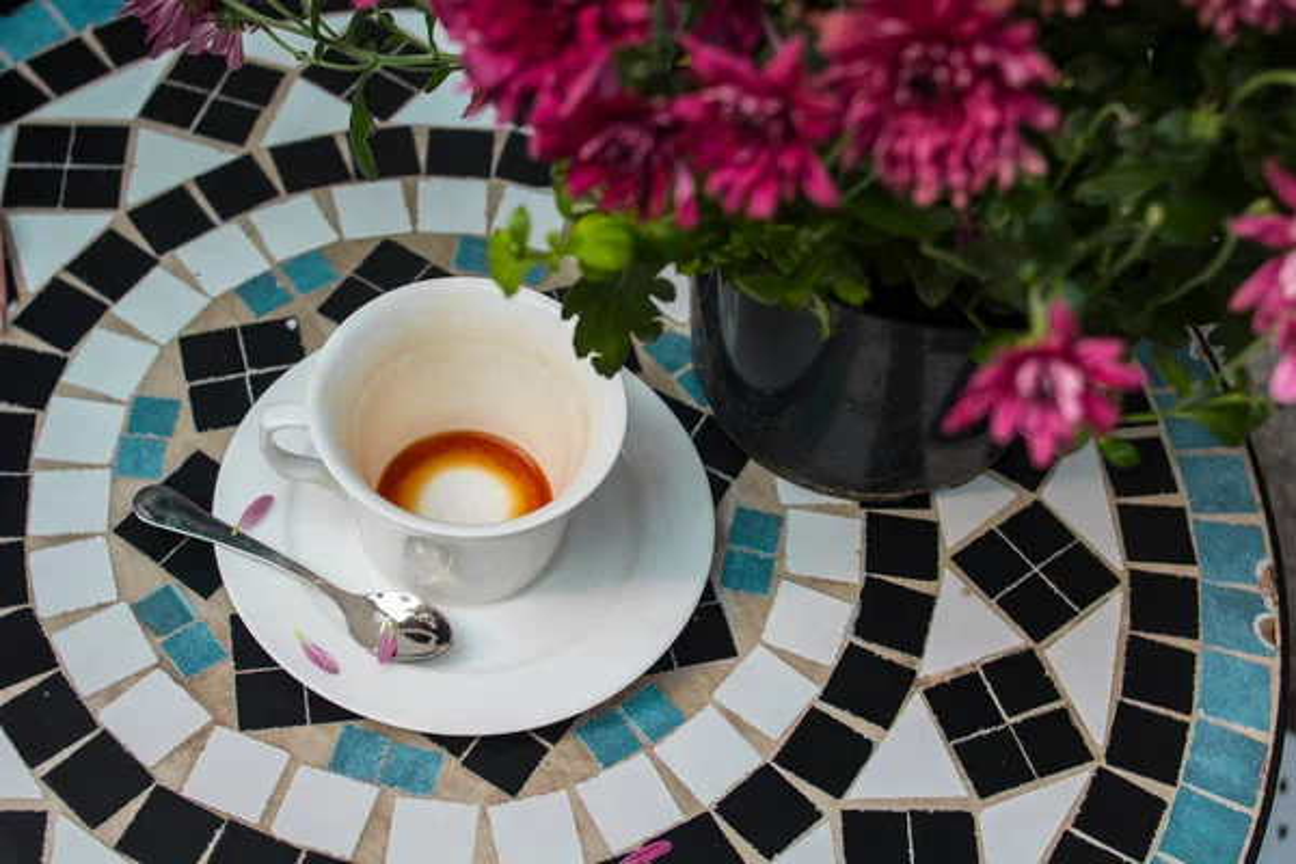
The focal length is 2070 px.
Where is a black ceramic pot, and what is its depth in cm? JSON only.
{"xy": [837, 394], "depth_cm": 63.8}
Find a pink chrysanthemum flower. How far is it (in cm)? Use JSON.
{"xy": [1048, 389], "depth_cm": 45.7}
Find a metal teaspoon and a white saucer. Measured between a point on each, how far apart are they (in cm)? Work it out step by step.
Metal teaspoon: pixel (355, 608), depth ≈ 64.0 cm
White saucer: pixel (502, 640), depth ≈ 64.4 cm
Gap across the image ≈ 4.6 cm
Depth gap = 64.4 - 64.0 = 0.4 cm
Straight-line distance = √(gap across the image² + depth gap²) = √(4.6² + 0.4²) = 4.6 cm
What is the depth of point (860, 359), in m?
0.619
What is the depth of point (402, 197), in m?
0.752
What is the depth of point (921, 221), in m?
0.504
